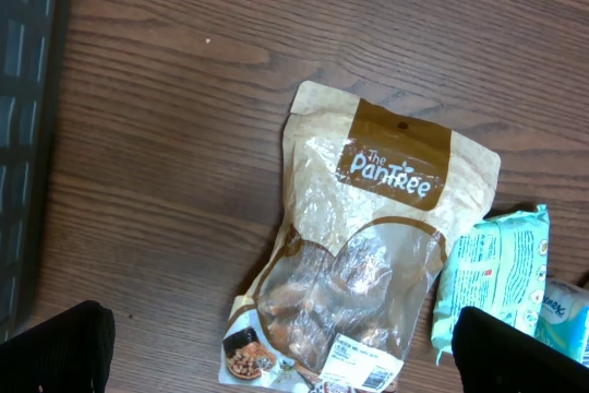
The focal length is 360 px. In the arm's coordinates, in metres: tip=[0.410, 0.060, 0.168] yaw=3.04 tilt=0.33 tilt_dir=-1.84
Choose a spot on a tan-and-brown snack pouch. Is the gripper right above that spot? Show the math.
Tan-and-brown snack pouch: at (391, 178)
Where the gripper would land: (264, 212)
Offset right in the picture ≈ 0.083 m
Offset up in the picture ≈ 0.029 m
Picture right, in the arm's axes = (cos(yaw), sin(yaw)) = (cos(3.04), sin(3.04)) = (-0.995, 0.101)
Picture up, in the arm's axes = (-sin(yaw), cos(yaw)) = (-0.101, -0.995)
Move = offset right * picture right + offset up * picture up = 0.083 * (-0.995, 0.101) + 0.029 * (-0.101, -0.995) = (-0.086, -0.020) m
Goal = tip + move = (0.410, 0.060) + (-0.086, -0.020) = (0.324, 0.040) m
Distance to move = sqrt((-0.086)^2 + (-0.020)^2) = 0.088 m
Lined up (within 0.02 m)? 0.088 >= 0.02, so no
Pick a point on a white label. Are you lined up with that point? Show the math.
White label: at (361, 367)
Where the gripper would land: (264, 212)
Offset right in the picture ≈ 0.069 m
Offset up in the picture ≈ -0.105 m
Picture right, in the arm's axes = (cos(yaw), sin(yaw)) = (cos(3.04), sin(3.04)) = (-0.995, 0.101)
Picture up, in the arm's axes = (-sin(yaw), cos(yaw)) = (-0.101, -0.995)
Move = offset right * picture right + offset up * picture up = 0.069 * (-0.995, 0.101) + (-0.105) * (-0.101, -0.995) = (-0.058, 0.111) m
Goal = tip + move = (0.410, 0.060) + (-0.058, 0.111) = (0.352, 0.171) m
Distance to move = sqrt((-0.058)^2 + 0.111^2) = 0.125 m
Lined up (within 0.02 m)? 0.125 >= 0.02, so no
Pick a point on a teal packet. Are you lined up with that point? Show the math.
Teal packet: at (494, 269)
Where the gripper would land: (264, 212)
Offset right in the picture ≈ 0.167 m
Offset up in the picture ≈ -0.037 m
Picture right, in the arm's axes = (cos(yaw), sin(yaw)) = (cos(3.04), sin(3.04)) = (-0.995, 0.101)
Picture up, in the arm's axes = (-sin(yaw), cos(yaw)) = (-0.101, -0.995)
Move = offset right * picture right + offset up * picture up = 0.167 * (-0.995, 0.101) + (-0.037) * (-0.101, -0.995) = (-0.162, 0.054) m
Goal = tip + move = (0.410, 0.060) + (-0.162, 0.054) = (0.248, 0.114) m
Distance to move = sqrt((-0.162)^2 + 0.054^2) = 0.171 m
Lined up (within 0.02 m)? 0.171 >= 0.02, so no
